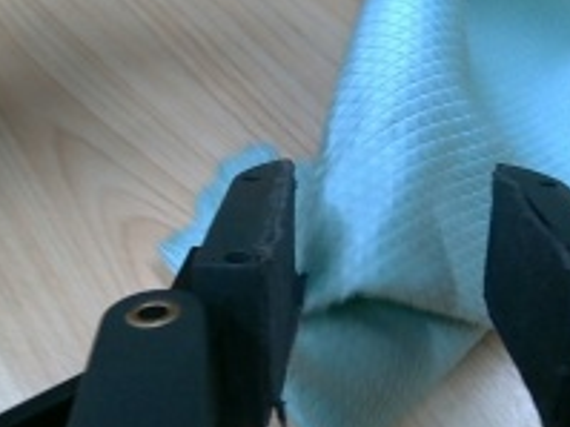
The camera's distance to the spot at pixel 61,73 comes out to 23 centimeters.
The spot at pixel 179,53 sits 22 centimeters from the camera.
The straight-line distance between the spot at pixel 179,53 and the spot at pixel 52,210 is 7 centimeters.
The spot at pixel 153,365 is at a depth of 6 centimeters.
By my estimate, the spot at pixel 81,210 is 19 centimeters from the camera.
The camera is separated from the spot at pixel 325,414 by 11 centimeters.
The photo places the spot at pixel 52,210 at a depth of 19 centimeters.
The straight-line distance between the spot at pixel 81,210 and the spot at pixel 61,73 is 6 centimeters.
